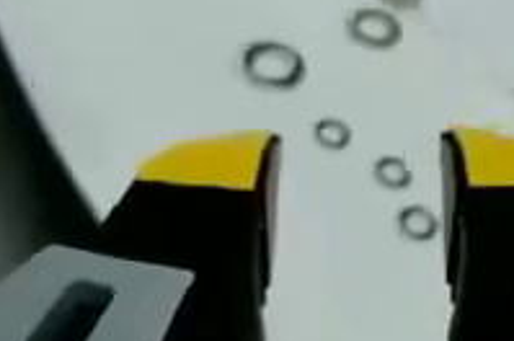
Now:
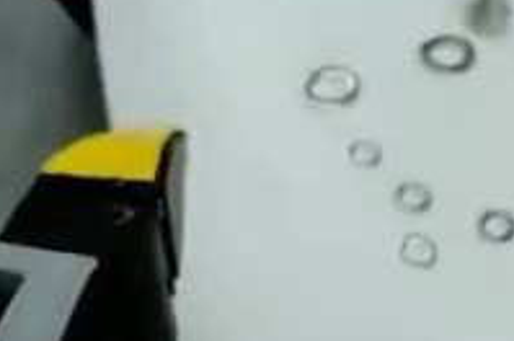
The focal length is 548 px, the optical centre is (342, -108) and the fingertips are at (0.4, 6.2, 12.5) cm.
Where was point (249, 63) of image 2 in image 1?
[177, 34]
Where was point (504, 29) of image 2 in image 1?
[418, 3]
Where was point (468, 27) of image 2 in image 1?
[385, 0]
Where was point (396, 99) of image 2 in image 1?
[339, 72]
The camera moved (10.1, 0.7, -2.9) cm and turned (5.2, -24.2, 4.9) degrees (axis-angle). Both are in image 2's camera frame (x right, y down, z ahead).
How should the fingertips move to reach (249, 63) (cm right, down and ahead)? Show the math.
Match in image 1: (177, 34)
Lens distortion: noticeable, but triangulation still works here
With the camera's turn undone = (177, 34) rotated by (-5.2, 24.2, -4.9) degrees = (427, 88)
Parallax in x = 427 - 249 = 178 px
Pixels from centre = 427 - 342 = 85 px
Depth = (focal length × move right - pixels from centre × move ahead) / parallax = (548 × 10.1 - 85 × (-2.9)) / 178 = (5534.8 - (-246.5)) / 178 = 5781.3 / 178 = 32.5 cm
Right of the camera ≈ -5.8 cm
Down from the camera ≈ 10.6 cm
Offset = (right, down, depth) - fingertips = (-5.8, 10.6, 32.5) - (0.4, 6.2, 12.5) = (-6.2, 4.4, 20.0) cm
Between the fingers? no
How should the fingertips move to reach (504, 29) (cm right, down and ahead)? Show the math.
Match in image 1: (418, 3)
Lens distortion: noticeable, but triangulation still works here
With the camera's turn undone = (418, 3) rotated by (-5.2, 24.2, -4.9) degrees = (706, 62)
Parallax in x = 706 - 504 = 202 px
Pixels from centre = 706 - 342 = 364 px
Depth = (focal length × move right - pixels from centre × move ahead) / parallax = (548 × 10.1 - 364 × (-2.9)) / 202 = (5534.8 - (-1055.6)) / 202 = 6590.4 / 202 = 32.6 cm
Right of the camera ≈ 10.2 cm
Down from the camera ≈ 8.6 cm
Offset = (right, down, depth) - fingertips = (10.2, 8.6, 32.6) - (0.4, 6.2, 12.5) = (9.8, 2.4, 20.1) cm
Between the fingers? no
